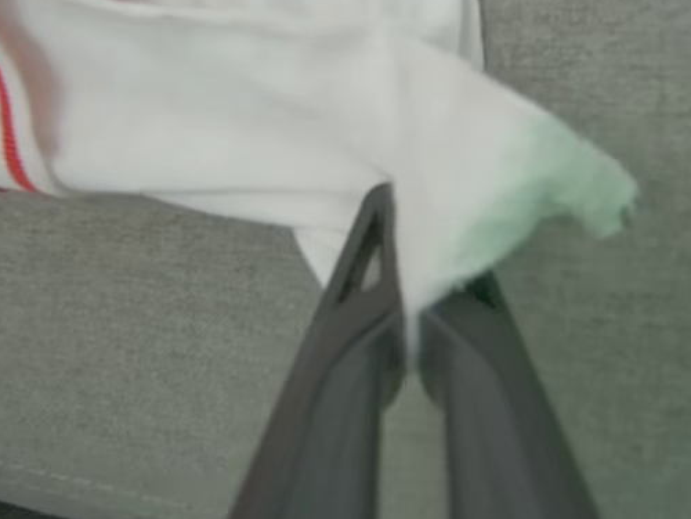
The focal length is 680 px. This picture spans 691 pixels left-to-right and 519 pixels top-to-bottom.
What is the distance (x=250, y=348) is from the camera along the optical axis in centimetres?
15.3

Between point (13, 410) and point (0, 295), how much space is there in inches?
1.11

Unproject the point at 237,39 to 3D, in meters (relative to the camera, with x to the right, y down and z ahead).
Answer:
(-0.022, -0.045, 0.136)

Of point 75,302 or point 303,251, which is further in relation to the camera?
point 75,302

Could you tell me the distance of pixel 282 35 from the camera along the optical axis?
5.19 inches

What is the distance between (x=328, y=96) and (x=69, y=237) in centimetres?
8.0

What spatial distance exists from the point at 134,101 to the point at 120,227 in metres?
0.032

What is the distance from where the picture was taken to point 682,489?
122 mm

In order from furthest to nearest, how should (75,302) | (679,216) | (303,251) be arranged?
(75,302), (303,251), (679,216)

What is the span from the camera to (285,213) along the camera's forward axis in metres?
0.141

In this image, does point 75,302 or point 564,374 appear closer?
point 564,374

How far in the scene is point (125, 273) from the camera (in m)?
0.166

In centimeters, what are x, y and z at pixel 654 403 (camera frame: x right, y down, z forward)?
(5.6, 2.6, 12.2)

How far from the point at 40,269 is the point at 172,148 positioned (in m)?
0.052

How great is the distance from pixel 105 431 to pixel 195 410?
25 millimetres

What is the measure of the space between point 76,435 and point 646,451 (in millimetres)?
127

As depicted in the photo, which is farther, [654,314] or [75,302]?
[75,302]

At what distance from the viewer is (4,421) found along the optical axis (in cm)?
17.8

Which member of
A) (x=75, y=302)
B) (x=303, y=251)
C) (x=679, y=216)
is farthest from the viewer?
(x=75, y=302)

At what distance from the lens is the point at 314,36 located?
129 millimetres

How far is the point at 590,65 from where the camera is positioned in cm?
11.7

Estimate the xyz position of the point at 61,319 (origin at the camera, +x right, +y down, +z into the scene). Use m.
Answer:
(-0.069, 0.014, 0.173)

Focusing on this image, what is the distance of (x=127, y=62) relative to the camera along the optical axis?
0.148m
